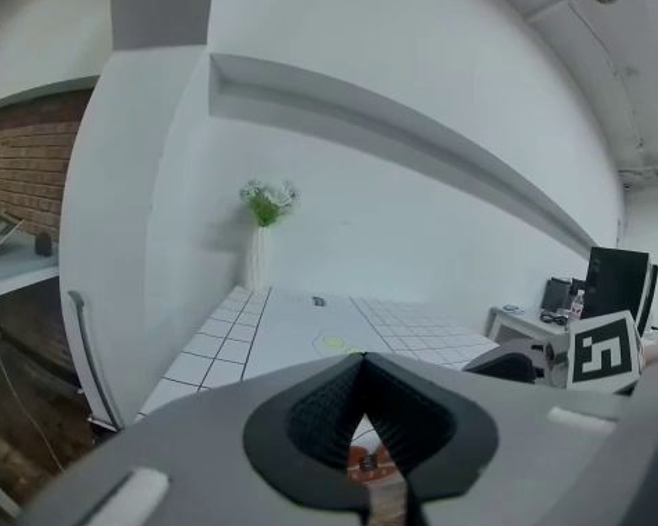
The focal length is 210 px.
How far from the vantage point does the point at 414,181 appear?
767 mm

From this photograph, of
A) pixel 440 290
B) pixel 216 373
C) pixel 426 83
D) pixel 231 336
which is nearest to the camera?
pixel 216 373

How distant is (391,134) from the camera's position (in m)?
0.716

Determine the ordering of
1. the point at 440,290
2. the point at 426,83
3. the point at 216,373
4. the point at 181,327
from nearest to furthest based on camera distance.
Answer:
the point at 216,373, the point at 426,83, the point at 181,327, the point at 440,290

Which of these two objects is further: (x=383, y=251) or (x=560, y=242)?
(x=560, y=242)

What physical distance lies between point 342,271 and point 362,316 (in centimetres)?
22.4

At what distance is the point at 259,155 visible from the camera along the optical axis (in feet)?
2.210

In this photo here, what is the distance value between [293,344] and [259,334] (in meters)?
0.076

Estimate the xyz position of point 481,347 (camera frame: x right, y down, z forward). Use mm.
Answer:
(430, 252, 479)

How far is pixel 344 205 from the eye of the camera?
749 millimetres

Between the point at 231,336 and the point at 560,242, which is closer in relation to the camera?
the point at 231,336

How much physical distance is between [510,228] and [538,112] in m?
0.765

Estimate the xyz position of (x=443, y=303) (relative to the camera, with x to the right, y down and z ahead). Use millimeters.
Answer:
(545, 201, 904)

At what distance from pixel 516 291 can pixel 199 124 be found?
179.3 centimetres

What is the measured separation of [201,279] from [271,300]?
31.1 centimetres

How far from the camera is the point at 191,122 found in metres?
0.525

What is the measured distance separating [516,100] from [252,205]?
53.47 inches

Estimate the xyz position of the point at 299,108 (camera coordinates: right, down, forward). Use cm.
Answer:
(-12.6, -55.5, 65.4)

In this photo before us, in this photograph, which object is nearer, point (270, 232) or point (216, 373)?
point (216, 373)

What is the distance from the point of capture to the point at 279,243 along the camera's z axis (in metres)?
0.744

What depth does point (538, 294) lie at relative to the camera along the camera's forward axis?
1.059 meters

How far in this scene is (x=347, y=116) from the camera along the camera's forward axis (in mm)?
681

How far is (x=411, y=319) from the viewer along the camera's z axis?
654mm
